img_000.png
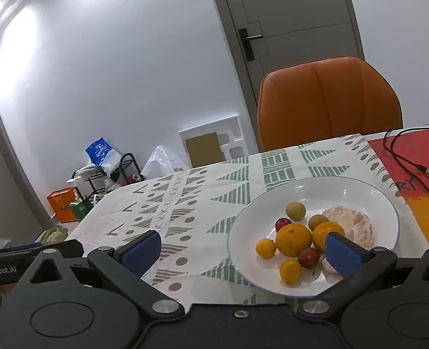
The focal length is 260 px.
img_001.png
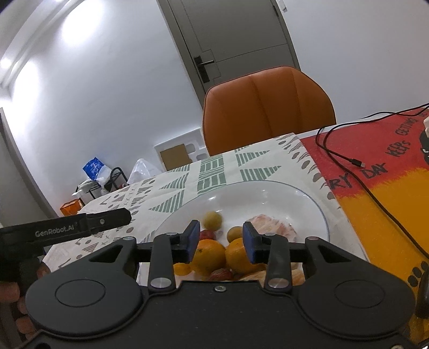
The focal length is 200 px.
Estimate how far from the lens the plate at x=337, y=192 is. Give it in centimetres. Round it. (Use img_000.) about 33cm
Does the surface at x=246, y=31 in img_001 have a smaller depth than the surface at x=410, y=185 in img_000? no
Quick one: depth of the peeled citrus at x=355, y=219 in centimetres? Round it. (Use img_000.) about 27cm
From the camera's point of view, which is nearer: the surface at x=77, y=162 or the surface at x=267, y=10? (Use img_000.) the surface at x=267, y=10
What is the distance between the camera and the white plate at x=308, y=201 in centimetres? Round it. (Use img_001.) about 20cm
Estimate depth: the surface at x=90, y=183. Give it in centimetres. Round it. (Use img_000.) about 213cm
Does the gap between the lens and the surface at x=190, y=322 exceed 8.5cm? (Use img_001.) no
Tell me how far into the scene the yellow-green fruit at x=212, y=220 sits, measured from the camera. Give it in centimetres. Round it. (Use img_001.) about 25cm
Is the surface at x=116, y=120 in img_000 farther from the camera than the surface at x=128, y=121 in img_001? yes
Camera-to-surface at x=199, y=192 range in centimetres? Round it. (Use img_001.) about 36cm
